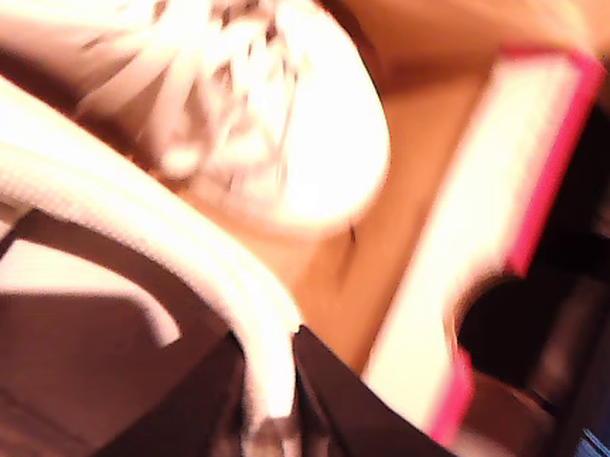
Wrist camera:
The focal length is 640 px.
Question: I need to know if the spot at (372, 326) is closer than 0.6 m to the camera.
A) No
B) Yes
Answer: B

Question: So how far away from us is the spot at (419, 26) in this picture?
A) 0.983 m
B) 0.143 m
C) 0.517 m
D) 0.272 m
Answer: D

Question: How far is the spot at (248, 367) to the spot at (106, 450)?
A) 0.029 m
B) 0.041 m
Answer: A

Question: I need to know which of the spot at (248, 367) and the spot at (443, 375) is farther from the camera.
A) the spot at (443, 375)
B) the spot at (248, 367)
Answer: A

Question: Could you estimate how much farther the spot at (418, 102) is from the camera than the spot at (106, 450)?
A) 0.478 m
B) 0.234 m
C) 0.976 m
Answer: B

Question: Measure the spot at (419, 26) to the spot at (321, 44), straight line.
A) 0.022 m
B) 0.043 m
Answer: B

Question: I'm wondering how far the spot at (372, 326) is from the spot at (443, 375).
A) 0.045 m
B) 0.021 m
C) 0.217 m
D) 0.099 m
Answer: A

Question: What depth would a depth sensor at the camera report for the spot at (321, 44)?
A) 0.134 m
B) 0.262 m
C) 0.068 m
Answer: B

